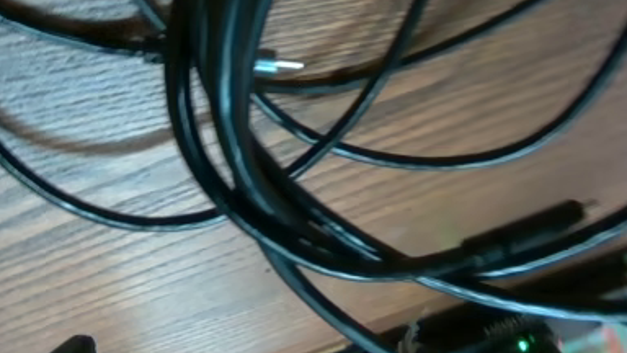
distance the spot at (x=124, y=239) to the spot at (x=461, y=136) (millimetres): 147
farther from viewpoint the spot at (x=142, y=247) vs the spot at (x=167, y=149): spot at (x=142, y=247)
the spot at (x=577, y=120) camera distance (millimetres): 263
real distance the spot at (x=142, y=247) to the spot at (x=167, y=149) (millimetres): 50
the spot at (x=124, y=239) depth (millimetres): 196
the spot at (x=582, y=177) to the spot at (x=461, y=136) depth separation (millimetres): 71
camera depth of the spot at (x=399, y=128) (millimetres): 217
